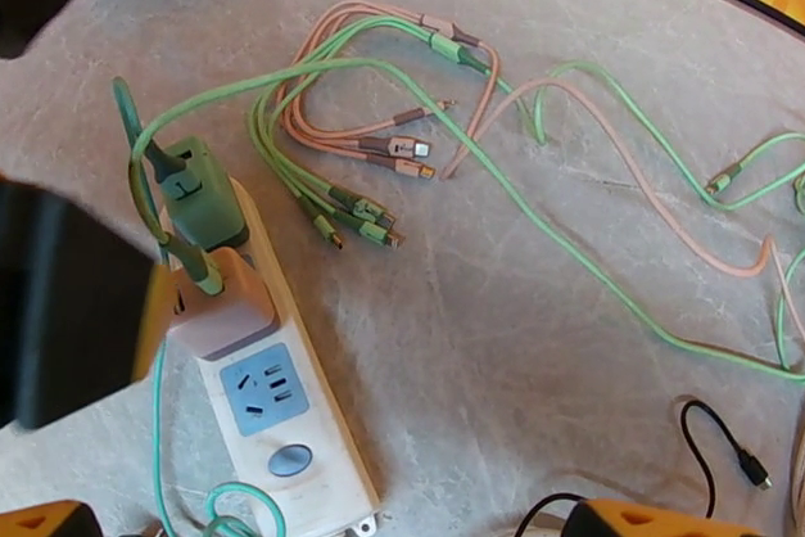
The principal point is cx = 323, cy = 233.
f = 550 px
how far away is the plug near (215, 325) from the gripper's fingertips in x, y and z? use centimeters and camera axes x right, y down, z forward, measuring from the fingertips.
-4.8, -2.0, 12.0

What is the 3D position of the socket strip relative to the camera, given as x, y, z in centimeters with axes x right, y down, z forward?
-1.8, 7.8, 22.3

